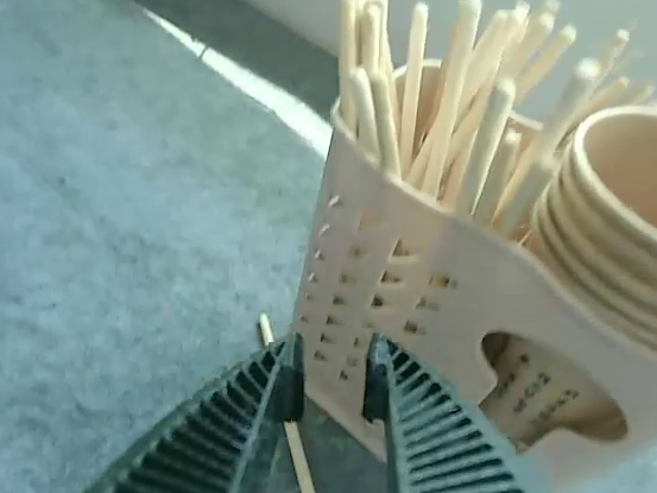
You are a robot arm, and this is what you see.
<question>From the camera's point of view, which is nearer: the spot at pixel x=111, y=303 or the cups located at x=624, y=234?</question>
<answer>the cups located at x=624, y=234</answer>
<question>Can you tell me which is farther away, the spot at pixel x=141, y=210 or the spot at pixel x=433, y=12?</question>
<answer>the spot at pixel x=433, y=12</answer>
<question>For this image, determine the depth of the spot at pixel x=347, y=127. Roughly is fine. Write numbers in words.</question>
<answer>seventeen centimetres</answer>
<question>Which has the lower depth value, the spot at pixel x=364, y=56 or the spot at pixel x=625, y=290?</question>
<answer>the spot at pixel x=625, y=290</answer>
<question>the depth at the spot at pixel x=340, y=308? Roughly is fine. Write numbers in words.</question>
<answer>twenty-two centimetres</answer>
